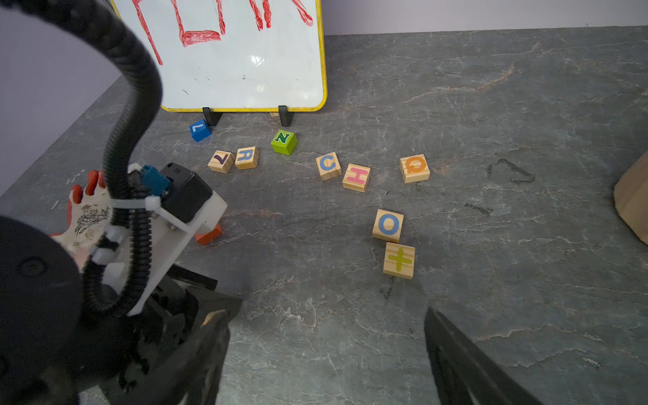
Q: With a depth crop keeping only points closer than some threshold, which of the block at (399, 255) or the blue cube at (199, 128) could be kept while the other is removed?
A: the block
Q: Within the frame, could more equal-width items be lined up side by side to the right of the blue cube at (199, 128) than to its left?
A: yes
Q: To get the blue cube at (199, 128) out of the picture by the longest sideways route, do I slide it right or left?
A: right
